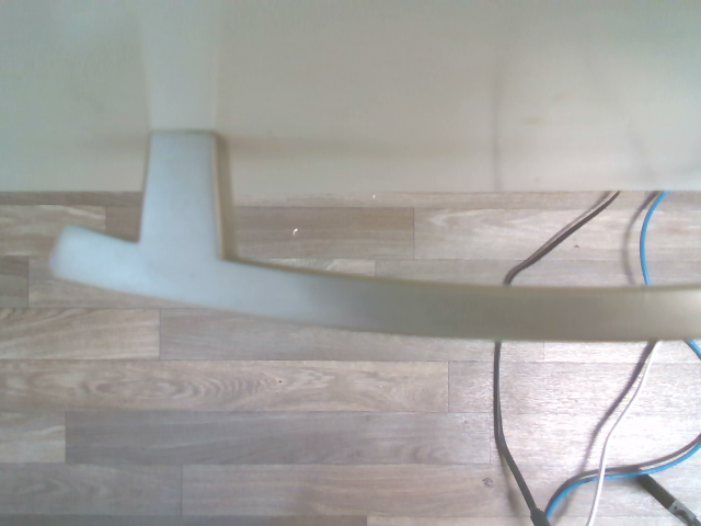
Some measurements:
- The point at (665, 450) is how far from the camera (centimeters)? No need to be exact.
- It's 84 cm away.
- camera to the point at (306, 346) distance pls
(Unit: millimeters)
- 836 mm from the camera.
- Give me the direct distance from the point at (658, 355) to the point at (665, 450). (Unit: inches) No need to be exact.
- I'd say 5 in.
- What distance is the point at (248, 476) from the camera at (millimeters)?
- About 833 mm from the camera.
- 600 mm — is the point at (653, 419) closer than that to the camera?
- No.
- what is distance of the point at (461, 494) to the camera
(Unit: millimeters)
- Close to 834 mm.
